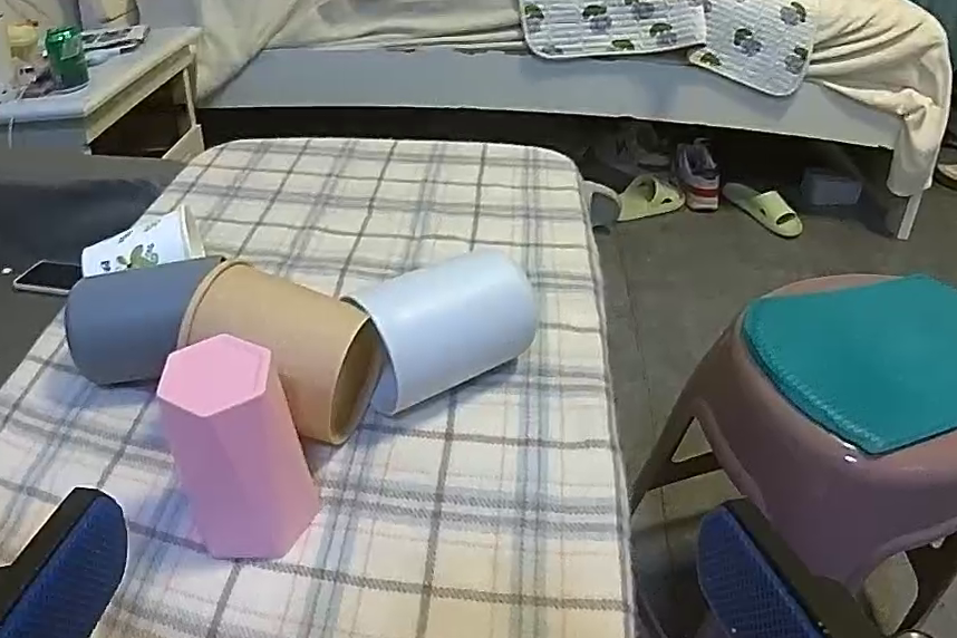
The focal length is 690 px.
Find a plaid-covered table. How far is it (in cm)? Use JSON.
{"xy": [416, 621], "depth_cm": 28.1}
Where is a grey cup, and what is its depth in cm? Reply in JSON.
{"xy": [126, 326], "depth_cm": 37.5}
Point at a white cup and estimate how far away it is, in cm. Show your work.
Location: (455, 331)
Edges: (423, 267), (465, 382)
Size in pixels = √((465 - 423)² + (382 - 267)²) = 122 px
Real size ≈ 6.8 cm
Depth = focal length · real size / size in pixels = 690 · 6.8 / 122 = 38.5 cm
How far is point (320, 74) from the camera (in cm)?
145.8
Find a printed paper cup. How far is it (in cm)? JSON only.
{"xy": [143, 248], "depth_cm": 43.7}
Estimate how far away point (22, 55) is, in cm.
116.9
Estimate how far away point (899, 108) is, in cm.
125.7
